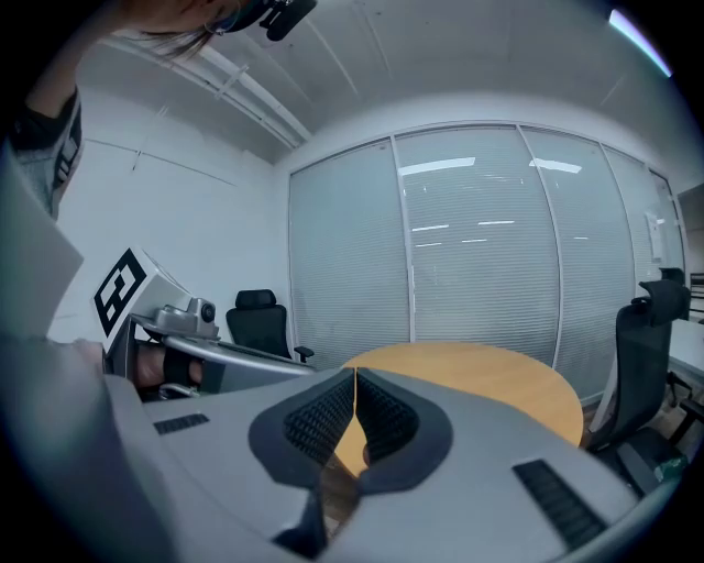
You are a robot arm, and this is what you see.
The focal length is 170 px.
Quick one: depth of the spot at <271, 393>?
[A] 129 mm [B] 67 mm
[B] 67 mm
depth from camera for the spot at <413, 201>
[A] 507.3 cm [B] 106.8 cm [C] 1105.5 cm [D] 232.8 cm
[B] 106.8 cm
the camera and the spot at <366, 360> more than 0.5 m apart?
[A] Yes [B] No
[A] Yes
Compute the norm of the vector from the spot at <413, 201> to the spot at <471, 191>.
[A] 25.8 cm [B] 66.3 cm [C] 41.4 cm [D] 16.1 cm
[C] 41.4 cm
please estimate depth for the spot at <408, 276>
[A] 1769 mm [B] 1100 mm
[B] 1100 mm
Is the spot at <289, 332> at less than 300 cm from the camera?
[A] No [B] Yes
[B] Yes
